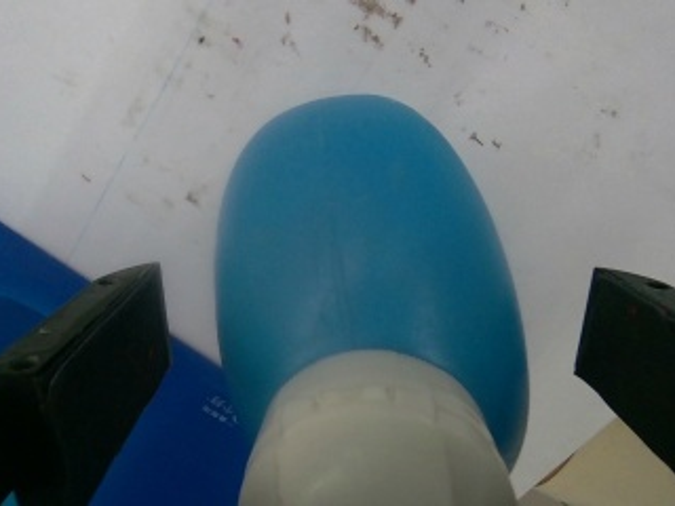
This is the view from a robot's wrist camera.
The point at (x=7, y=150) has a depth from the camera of 229 mm.
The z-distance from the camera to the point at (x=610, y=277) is 91 mm.
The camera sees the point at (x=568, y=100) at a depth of 216 mm.
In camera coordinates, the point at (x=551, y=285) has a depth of 243 mm.
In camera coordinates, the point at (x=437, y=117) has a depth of 219 mm.
